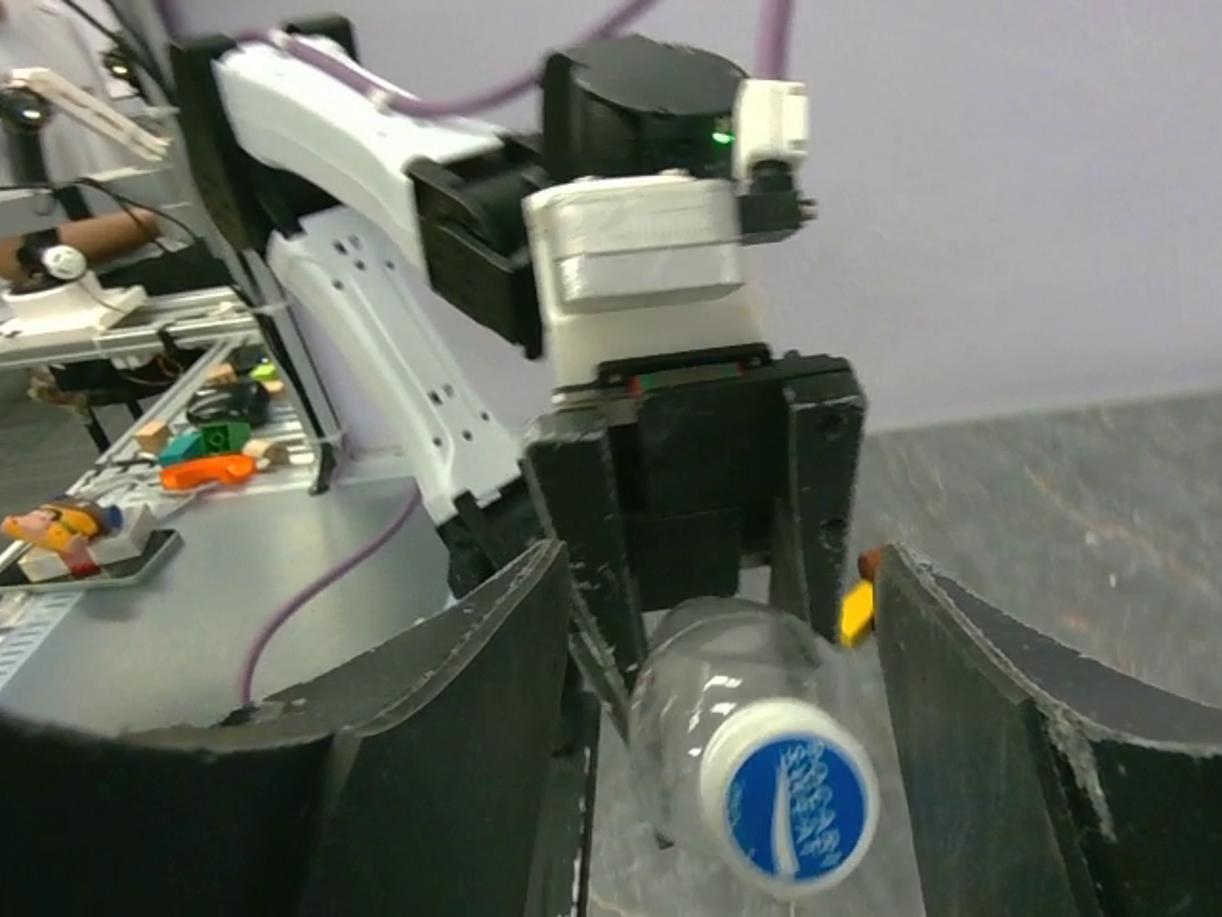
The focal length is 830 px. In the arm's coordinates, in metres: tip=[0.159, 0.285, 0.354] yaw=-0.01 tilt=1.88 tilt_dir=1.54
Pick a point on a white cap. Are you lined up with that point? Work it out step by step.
White cap: at (787, 774)
Going straight down, the gripper lands at: (740, 715)
Error right in the picture: about 0.009 m
Error up in the picture: about -0.028 m
Picture right, in the arm's axes = (cos(yaw), sin(yaw)) = (cos(-0.01), sin(-0.01)) = (1.000, -0.010)
Picture up, in the arm's axes = (-sin(yaw), cos(yaw)) = (0.010, 1.000)
Move = error right * picture right + error up * picture up = 0.009 * (1.000, -0.010) + (-0.028) * (0.010, 1.000) = (0.009, -0.028) m
Target = tip + move = (0.159, 0.285) + (0.009, -0.028) = (0.168, 0.257) m
Length of the move = sqrt(0.009^2 + (-0.028)^2) = 0.029 m
Lined up (within 0.02 m)? 0.029 >= 0.02, so no
